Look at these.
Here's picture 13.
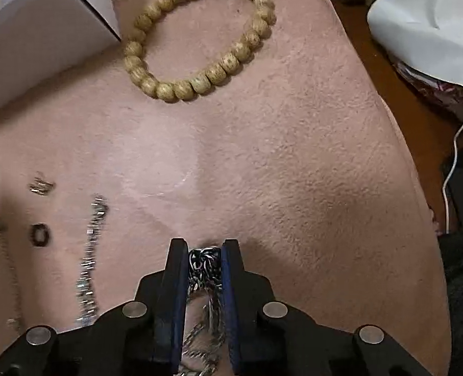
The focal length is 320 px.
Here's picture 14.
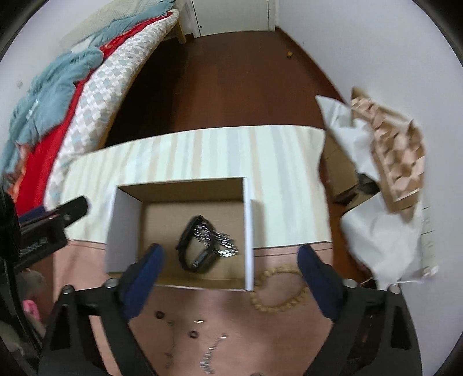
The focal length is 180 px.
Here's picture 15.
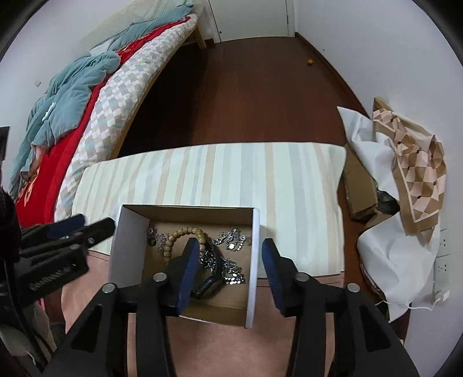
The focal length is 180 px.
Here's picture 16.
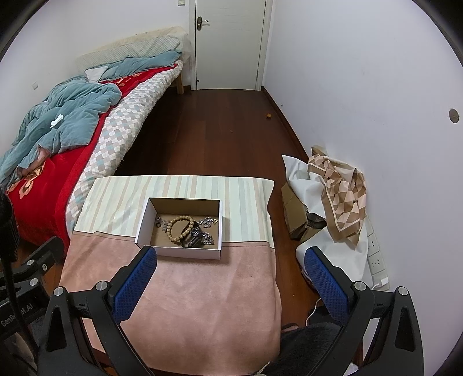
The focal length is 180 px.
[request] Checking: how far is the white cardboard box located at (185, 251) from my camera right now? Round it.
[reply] Close to 34cm.
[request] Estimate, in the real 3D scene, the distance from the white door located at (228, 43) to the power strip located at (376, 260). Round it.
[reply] approx 240cm
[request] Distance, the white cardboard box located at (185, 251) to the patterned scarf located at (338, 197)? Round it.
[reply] The distance is about 70cm.
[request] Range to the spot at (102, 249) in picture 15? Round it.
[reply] Close to 27cm.
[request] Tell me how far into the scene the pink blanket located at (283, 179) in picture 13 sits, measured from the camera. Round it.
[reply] I'd say 14cm.
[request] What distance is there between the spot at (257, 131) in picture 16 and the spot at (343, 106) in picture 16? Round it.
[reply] 86cm
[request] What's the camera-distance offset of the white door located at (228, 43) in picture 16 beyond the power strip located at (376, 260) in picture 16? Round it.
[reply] I'd say 100cm.
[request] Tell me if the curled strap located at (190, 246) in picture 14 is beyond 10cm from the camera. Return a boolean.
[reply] True
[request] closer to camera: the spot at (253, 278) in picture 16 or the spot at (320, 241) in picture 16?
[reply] The spot at (253, 278) in picture 16 is nearer.
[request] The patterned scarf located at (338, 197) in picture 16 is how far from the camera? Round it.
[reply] Roughly 70cm.
